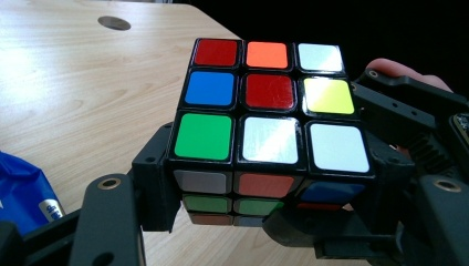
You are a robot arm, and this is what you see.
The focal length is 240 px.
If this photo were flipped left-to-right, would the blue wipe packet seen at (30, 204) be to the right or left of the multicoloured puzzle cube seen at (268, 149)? right
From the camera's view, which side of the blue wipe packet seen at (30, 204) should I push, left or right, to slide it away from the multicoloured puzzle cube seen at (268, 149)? right
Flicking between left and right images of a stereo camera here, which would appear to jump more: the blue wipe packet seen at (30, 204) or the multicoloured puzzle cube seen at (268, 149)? the multicoloured puzzle cube
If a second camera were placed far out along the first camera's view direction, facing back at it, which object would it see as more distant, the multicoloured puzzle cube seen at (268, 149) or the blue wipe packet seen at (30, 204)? the multicoloured puzzle cube
